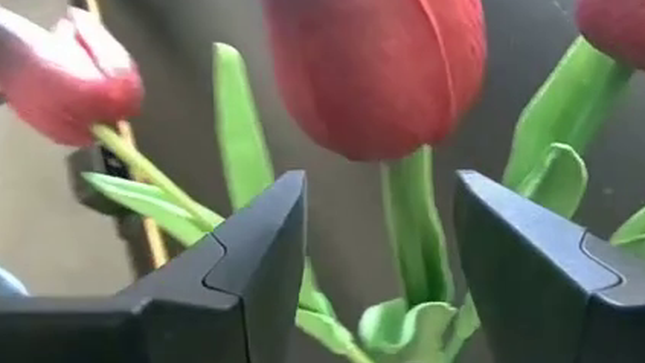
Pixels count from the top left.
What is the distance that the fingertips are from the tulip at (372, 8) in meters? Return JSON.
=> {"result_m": 0.041}
